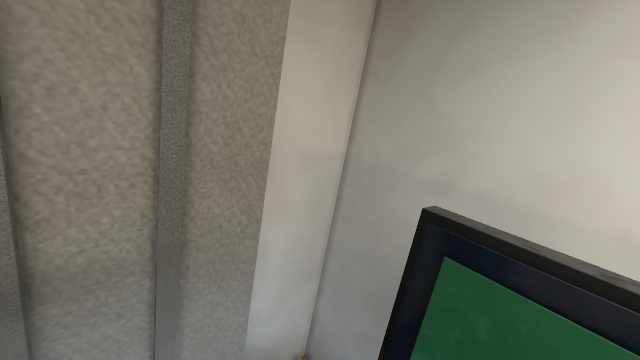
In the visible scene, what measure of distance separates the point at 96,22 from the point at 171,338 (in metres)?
0.873

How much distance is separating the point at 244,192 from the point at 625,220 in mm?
1116

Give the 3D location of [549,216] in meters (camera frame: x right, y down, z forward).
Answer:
(0.747, 0.119, 0.781)

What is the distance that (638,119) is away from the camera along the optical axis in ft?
2.120

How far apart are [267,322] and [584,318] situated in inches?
56.74

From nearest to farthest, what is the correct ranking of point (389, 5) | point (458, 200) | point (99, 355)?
point (99, 355) < point (458, 200) < point (389, 5)

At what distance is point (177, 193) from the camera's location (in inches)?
25.73

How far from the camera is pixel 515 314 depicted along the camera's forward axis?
0.430 meters

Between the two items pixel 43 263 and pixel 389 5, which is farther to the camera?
pixel 389 5

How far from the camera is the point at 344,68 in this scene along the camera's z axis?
1.252 metres

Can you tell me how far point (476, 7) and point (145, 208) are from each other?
1330mm

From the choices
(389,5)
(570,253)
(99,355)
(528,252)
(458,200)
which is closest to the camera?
(528,252)

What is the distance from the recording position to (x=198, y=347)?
0.878m

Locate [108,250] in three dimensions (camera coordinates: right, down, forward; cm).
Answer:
(-54.3, 18.1, 61.6)

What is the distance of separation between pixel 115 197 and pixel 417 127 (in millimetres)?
1123

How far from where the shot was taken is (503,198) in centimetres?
87.1

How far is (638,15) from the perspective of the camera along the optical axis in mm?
643

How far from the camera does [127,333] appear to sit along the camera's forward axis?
705 mm

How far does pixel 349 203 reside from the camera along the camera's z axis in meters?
1.432

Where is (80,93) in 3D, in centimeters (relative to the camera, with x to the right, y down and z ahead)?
(-50.4, -18.2, 50.5)

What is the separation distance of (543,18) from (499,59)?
148 millimetres

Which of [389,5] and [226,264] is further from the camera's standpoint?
[389,5]
